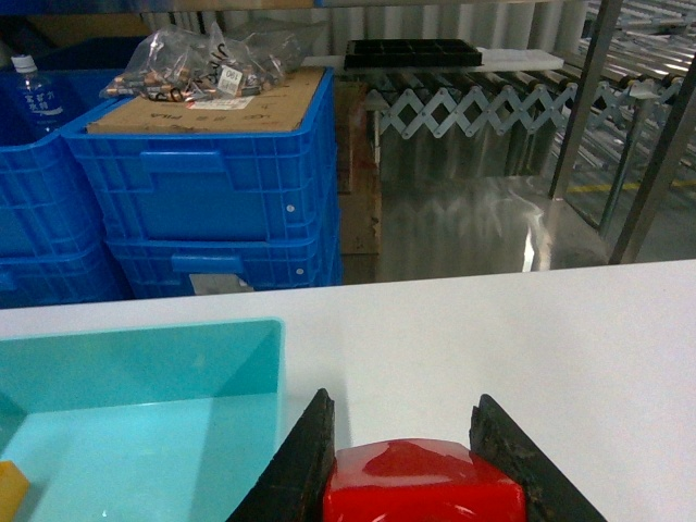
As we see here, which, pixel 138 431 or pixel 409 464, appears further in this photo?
pixel 138 431

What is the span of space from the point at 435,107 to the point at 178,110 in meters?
0.962

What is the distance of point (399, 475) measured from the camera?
71 mm

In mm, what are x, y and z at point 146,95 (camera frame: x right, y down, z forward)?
(-339, -289, 708)

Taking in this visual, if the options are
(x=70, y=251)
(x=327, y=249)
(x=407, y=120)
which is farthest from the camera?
(x=407, y=120)

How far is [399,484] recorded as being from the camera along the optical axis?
0.224ft

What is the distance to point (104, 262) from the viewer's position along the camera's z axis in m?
0.653

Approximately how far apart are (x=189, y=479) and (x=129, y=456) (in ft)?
0.219

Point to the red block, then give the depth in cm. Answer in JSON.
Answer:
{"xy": [424, 481], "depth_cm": 6.8}

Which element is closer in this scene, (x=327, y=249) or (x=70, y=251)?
(x=70, y=251)

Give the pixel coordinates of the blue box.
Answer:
(140, 360)

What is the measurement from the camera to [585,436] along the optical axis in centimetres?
42.2

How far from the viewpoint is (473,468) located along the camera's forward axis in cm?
7.4

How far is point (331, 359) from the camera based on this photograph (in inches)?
19.71

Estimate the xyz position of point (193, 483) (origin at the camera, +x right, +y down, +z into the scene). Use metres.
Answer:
(-0.141, 0.186, 0.382)

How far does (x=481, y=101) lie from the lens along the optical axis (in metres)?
1.426

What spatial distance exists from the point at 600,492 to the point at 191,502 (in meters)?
0.352

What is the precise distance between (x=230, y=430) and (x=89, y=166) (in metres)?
0.401

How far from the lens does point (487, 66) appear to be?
1507 millimetres
